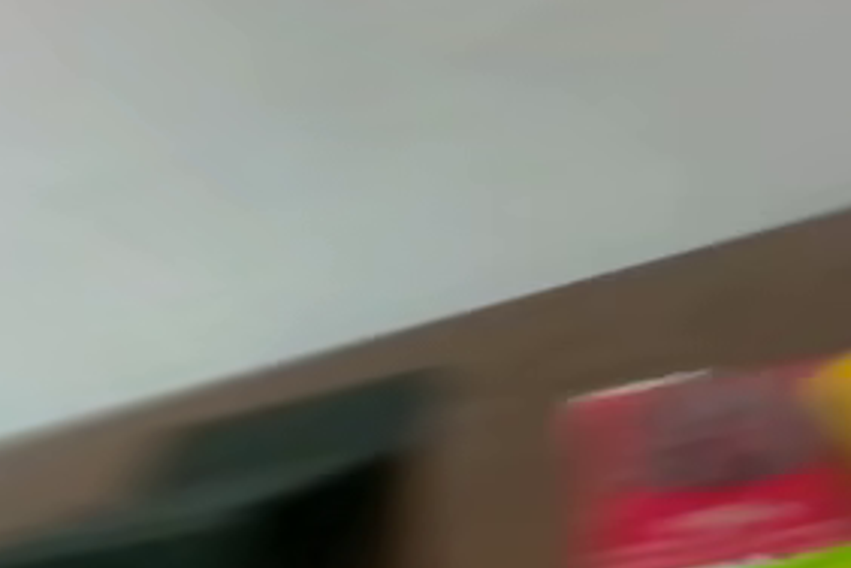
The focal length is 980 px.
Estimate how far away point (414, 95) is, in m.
0.582
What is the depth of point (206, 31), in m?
0.579
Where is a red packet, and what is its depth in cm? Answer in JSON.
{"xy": [722, 487], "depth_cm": 35.4}
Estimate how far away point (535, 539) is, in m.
0.412
